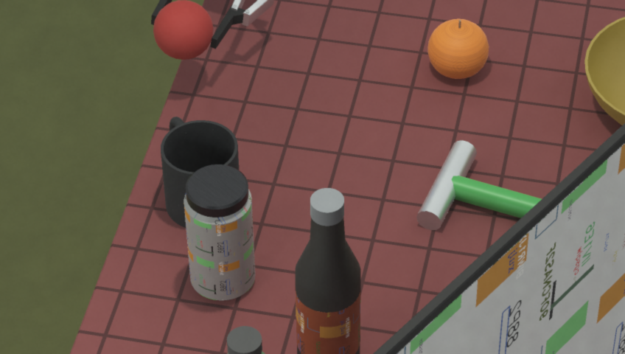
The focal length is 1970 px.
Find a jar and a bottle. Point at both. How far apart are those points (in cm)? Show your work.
Jar: at (220, 232), depth: about 187.0 cm
Bottle: at (327, 282), depth: about 176.2 cm
Offset across the image: about 11.0 cm
Depth offset = 187.0 - 176.2 = 10.8 cm
Distance = sqrt(offset across the image^2 + depth offset^2) = sqrt(11.0^2 + 10.8^2) = 15.4 cm
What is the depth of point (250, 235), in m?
1.91
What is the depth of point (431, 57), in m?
2.15
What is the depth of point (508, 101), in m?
2.14
